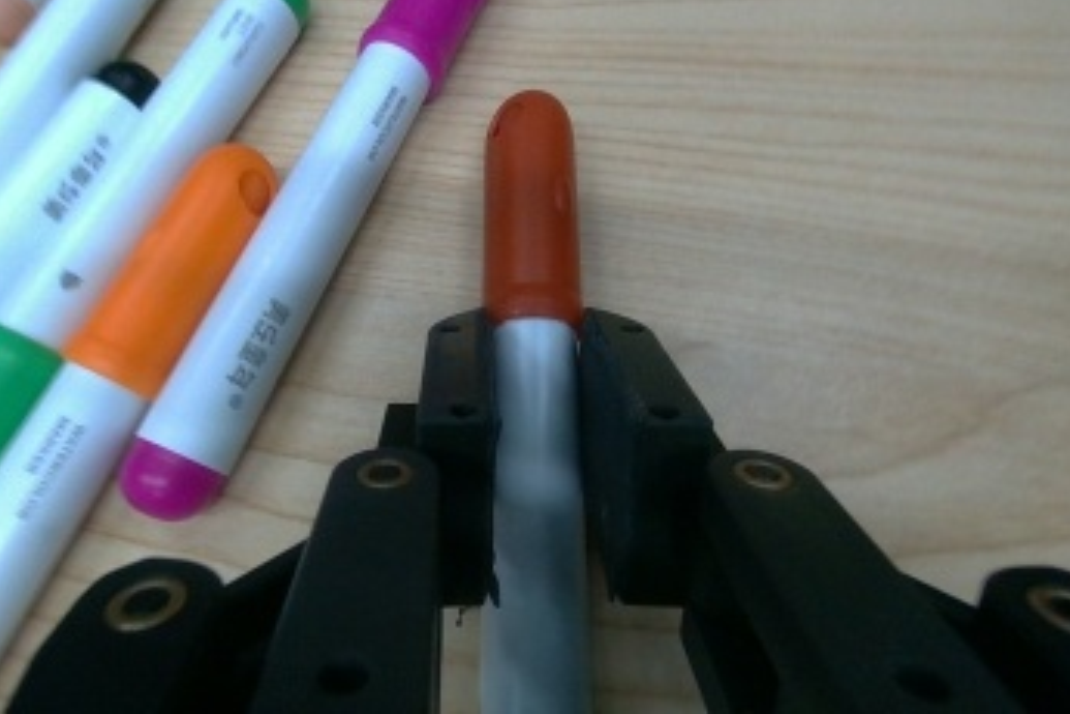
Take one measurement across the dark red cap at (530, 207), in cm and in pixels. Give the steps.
Real size: about 1.3 cm
Edge pixels: (485, 207), (575, 207)
Size in pixels = 575 - 485 = 90 px
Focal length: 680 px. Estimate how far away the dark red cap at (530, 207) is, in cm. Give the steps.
Distance from the camera = focal length * real size / size in pixels = 680 * 1.3 / 90 = 9.8 cm
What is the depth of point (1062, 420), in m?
0.110
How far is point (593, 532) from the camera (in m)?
0.088
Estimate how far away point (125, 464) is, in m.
0.102
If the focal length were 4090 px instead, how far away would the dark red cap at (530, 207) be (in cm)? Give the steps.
Distance from the camera = focal length * real size / size in pixels = 4090 * 1.3 / 90 = 59.1 cm
